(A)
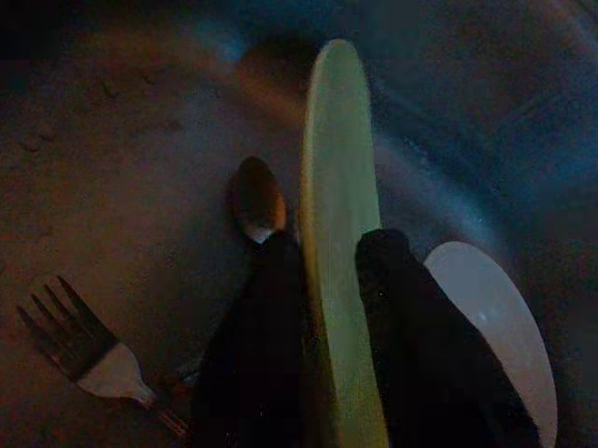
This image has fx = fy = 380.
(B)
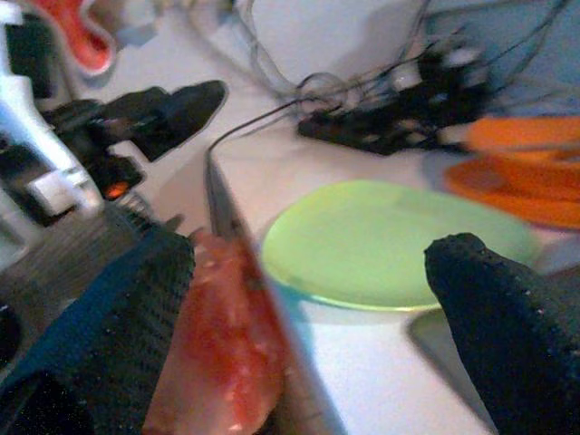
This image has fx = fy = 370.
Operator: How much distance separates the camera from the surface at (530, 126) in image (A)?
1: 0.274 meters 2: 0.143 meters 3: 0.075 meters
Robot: 1
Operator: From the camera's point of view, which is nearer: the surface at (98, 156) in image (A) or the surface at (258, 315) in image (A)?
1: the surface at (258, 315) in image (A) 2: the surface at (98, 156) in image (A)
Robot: 1
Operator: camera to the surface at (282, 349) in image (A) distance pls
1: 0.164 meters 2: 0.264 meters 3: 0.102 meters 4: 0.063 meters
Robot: 4
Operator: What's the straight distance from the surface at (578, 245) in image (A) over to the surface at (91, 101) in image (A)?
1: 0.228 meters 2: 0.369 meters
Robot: 2
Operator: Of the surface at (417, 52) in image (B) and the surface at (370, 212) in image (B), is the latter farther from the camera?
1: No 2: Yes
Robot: 1
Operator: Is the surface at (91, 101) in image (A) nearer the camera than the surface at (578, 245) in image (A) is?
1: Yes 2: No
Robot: 1
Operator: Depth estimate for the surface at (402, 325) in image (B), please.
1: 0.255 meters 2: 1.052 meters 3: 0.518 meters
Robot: 1
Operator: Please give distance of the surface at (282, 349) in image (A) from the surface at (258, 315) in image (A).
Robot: 0.009 meters
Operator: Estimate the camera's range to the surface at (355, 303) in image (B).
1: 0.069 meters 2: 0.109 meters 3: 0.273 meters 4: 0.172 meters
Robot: 3
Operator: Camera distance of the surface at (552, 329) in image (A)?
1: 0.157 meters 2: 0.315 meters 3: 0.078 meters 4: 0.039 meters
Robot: 2
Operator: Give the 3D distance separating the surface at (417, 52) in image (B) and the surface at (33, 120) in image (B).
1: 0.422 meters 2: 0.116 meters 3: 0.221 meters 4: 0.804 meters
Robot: 4
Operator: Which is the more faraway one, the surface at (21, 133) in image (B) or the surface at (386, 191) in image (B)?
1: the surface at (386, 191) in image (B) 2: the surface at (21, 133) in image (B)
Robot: 1
